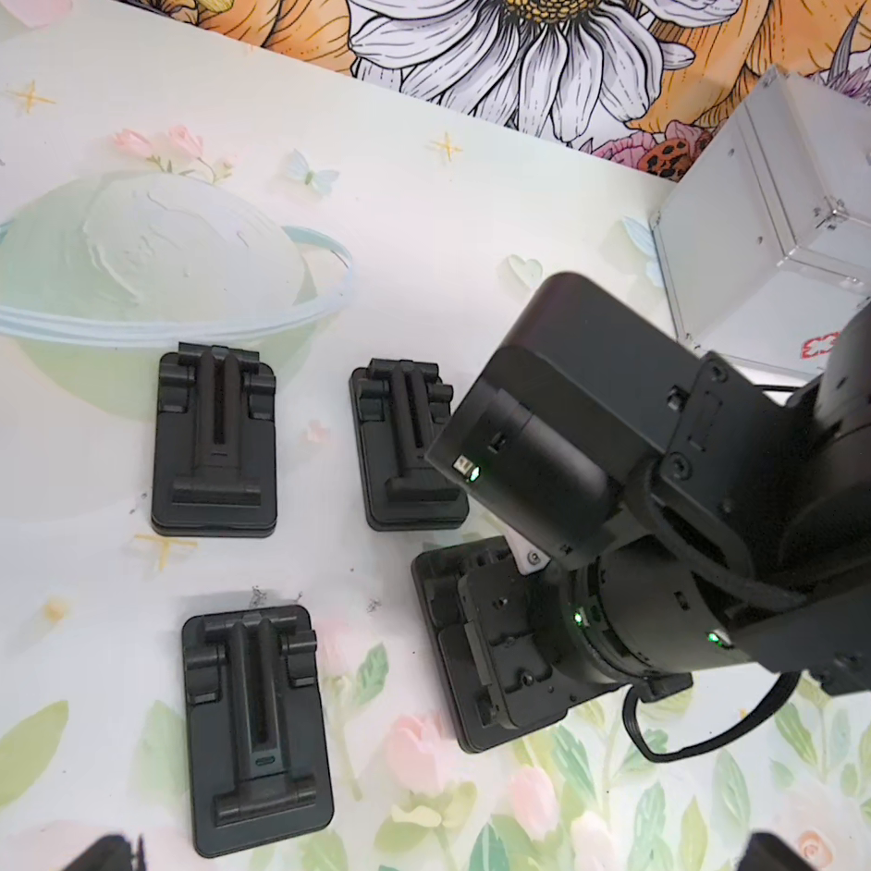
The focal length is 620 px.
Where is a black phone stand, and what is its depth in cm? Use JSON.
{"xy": [256, 736], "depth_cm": 31.6}
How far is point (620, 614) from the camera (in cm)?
21.8
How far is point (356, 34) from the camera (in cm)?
53.9
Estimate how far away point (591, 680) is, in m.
0.26
